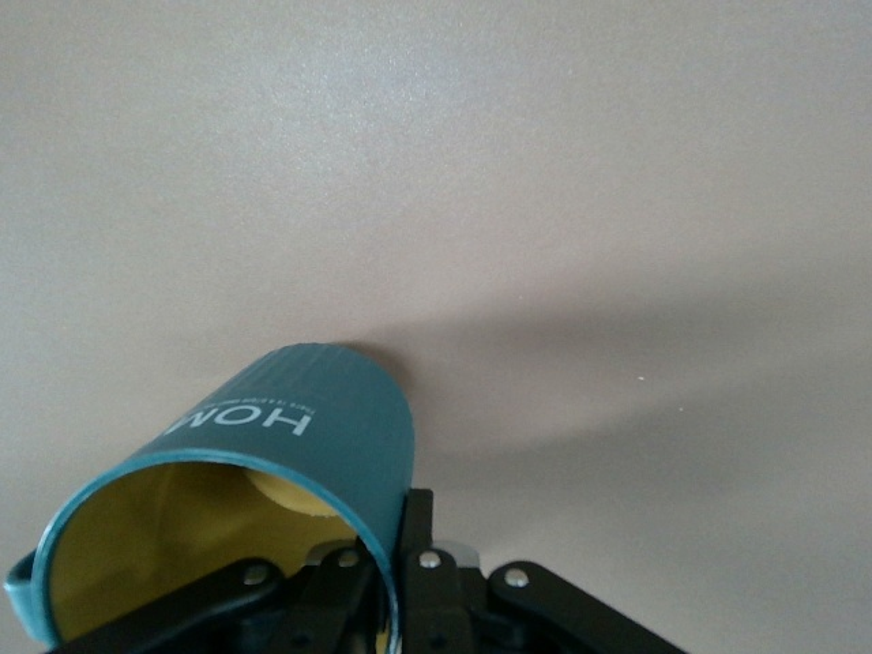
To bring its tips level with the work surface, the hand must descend six centimetres.
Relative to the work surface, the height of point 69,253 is zero centimetres.
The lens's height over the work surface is twenty-one centimetres.
